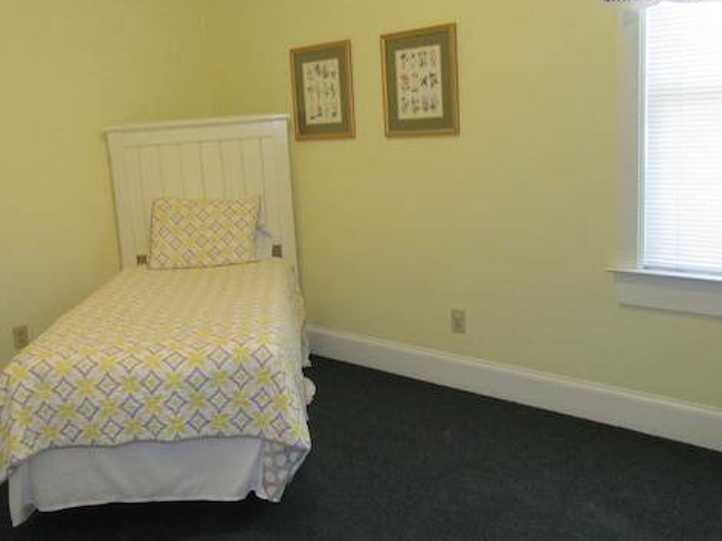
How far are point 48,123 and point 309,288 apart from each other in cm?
170

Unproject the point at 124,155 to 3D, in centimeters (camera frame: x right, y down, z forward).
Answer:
(-130, -63, 365)

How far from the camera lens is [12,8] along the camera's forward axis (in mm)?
3284

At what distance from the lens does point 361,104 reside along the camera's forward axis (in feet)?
11.6

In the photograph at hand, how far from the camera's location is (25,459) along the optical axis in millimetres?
2226

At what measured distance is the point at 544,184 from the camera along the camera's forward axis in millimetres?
2985

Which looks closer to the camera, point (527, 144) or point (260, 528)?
point (260, 528)

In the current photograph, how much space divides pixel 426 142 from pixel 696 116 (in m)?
1.19

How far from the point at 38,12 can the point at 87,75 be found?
1.29 ft

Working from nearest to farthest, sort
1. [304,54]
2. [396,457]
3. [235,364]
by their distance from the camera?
[235,364] → [396,457] → [304,54]

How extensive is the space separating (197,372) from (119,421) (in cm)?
31

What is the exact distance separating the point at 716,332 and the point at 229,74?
9.68ft

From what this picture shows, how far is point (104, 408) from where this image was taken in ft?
7.40

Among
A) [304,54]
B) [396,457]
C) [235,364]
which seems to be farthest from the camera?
[304,54]

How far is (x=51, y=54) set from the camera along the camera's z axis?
346 centimetres

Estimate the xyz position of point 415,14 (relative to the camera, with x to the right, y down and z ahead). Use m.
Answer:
(0.26, -1.22, 3.23)

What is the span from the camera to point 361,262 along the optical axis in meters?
3.74

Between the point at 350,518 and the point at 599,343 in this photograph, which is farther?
the point at 599,343

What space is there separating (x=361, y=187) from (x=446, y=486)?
1.66 metres

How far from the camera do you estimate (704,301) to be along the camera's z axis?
2649 millimetres

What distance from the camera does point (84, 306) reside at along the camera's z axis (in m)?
2.84

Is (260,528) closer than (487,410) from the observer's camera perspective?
Yes

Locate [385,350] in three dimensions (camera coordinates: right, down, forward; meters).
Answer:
(0.13, 0.43, 3.71)
